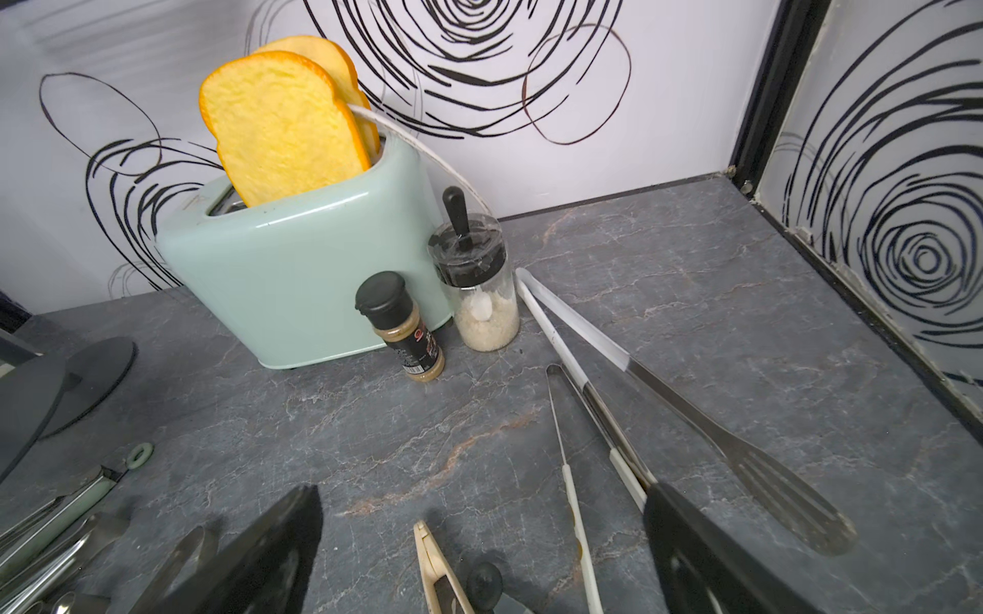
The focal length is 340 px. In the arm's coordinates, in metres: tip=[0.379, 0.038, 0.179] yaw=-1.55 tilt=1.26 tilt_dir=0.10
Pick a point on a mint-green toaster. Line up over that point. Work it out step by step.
Mint-green toaster: pixel (274, 263)
Going straight down, the gripper lands at: (545, 597)
Error right in the picture ≈ -0.177 m
Error up in the picture ≈ 0.182 m
Picture right, in the arm's axes = (cos(yaw), sin(yaw)) = (cos(-1.55), sin(-1.55)) = (0.021, -1.000)
Picture up, in the arm's axes = (-sin(yaw), cos(yaw)) = (1.000, 0.021)
Move = error right × picture right + error up × picture up = -0.177 × (0.021, -1.000) + 0.182 × (1.000, 0.021) = (0.178, 0.181) m
Goal = tip + move = (0.379, 0.038) + (0.178, 0.181) = (0.557, 0.219) m
Length of the move = √(0.178² + 0.181²) = 0.254 m
Lined up before moving (within 0.02 m)? 0.254 ≥ 0.02, so no
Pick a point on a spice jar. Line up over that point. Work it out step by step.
Spice jar: pixel (466, 246)
Going straight down, the gripper lands at: (545, 597)
Error right in the picture ≈ -0.026 m
Error up in the picture ≈ 0.189 m
Picture right, in the arm's axes = (cos(yaw), sin(yaw)) = (cos(-1.55), sin(-1.55)) = (0.021, -1.000)
Picture up, in the arm's axes = (-sin(yaw), cos(yaw)) = (1.000, 0.021)
Move = error right × picture right + error up × picture up = -0.026 × (0.021, -1.000) + 0.189 × (1.000, 0.021) = (0.188, 0.030) m
Goal = tip + move = (0.379, 0.038) + (0.188, 0.030) = (0.567, 0.068) m
Length of the move = √(0.188² + 0.030²) = 0.190 m
Lined up before moving (within 0.02 m)? 0.190 ≥ 0.02, so no
